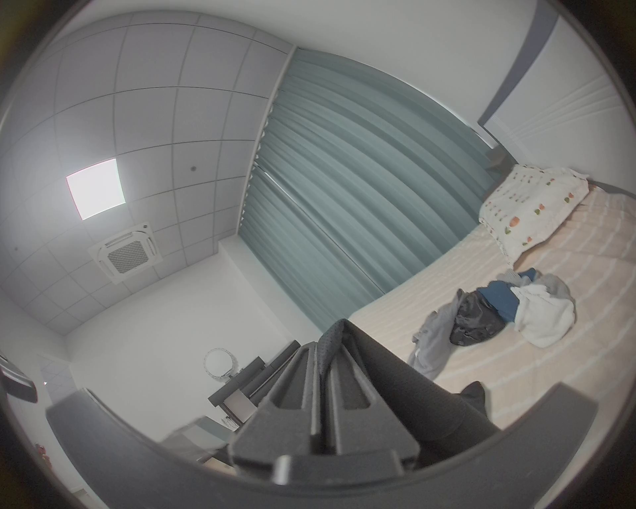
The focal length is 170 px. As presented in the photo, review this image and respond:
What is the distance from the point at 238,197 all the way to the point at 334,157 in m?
1.89

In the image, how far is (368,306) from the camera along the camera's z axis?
1635 millimetres

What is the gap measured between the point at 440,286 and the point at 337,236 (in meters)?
1.32

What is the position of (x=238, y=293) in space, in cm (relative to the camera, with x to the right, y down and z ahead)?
(-152.6, 72.6, 308.0)

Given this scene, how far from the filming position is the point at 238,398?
1.96 m

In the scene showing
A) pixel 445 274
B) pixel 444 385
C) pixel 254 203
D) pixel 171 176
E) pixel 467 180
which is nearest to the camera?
pixel 444 385

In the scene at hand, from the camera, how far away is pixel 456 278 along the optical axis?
70.2cm

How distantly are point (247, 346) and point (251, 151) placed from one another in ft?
10.18

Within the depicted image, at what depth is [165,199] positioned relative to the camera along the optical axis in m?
1.66

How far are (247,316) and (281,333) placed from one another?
703 mm

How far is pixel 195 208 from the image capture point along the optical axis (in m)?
2.16

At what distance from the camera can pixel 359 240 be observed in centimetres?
181.9

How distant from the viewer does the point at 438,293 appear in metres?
0.75

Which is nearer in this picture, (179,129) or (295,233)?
(179,129)

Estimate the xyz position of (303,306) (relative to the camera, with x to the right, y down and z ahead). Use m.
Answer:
(-0.255, 0.927, 3.021)

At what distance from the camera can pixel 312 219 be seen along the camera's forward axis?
2.10 meters

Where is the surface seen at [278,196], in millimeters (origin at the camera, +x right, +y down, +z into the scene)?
(-550, -822, 2297)

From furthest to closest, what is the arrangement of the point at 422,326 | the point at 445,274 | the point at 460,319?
the point at 445,274 → the point at 422,326 → the point at 460,319

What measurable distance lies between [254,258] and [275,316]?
3.975 feet

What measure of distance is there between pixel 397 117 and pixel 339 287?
2.01 m

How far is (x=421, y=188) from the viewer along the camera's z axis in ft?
4.13

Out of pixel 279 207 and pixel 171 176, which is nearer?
pixel 171 176

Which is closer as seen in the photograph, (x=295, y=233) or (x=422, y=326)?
(x=422, y=326)
